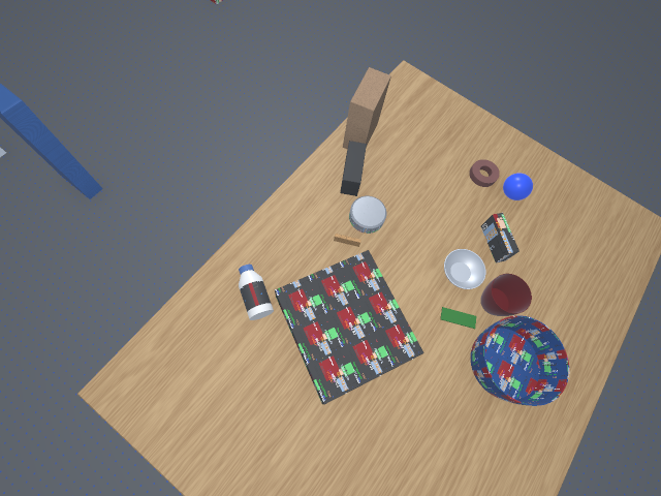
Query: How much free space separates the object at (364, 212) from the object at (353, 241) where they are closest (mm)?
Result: 28
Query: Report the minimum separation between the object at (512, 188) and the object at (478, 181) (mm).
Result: 18
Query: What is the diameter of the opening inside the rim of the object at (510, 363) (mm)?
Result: 162
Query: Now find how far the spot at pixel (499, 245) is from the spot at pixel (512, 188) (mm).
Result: 156
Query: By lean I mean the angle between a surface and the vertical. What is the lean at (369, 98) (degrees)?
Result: 90
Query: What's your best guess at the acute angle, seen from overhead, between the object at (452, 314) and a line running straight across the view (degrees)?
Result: 14
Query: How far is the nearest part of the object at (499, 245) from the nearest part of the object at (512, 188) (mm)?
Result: 79
